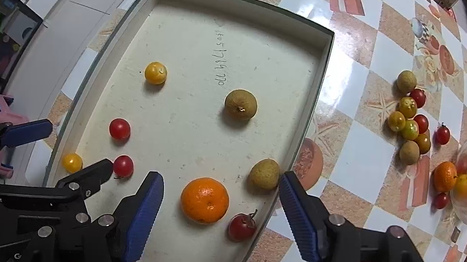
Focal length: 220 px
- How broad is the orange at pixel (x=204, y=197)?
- 0.038 m
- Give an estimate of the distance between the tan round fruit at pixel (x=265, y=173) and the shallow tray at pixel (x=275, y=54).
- 0.122 m
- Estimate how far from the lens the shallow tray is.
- 0.221 m
